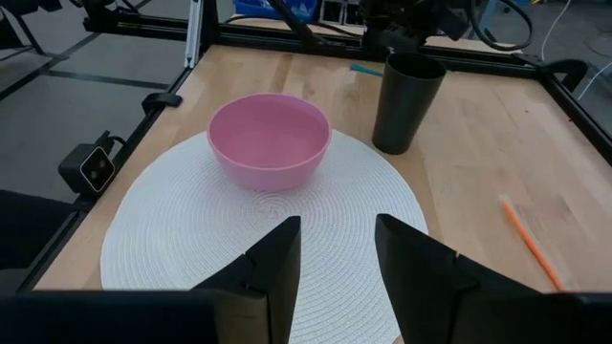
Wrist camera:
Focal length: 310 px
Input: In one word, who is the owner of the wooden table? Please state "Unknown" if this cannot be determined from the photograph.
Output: Unknown
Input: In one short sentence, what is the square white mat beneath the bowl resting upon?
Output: The white mat is round rather than square, and it rests upon a wooden tabletop.
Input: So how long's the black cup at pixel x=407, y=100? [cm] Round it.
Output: around 14 centimetres
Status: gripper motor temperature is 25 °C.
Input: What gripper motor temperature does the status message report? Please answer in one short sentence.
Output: The reported gripper motor temperature is 25 °C.
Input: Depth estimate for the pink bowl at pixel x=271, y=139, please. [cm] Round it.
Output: Roughly 44 centimetres from the viewpoint.
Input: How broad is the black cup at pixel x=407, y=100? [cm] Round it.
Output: About 7 centimetres, judging by the image.
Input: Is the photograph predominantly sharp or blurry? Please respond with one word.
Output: Sharp
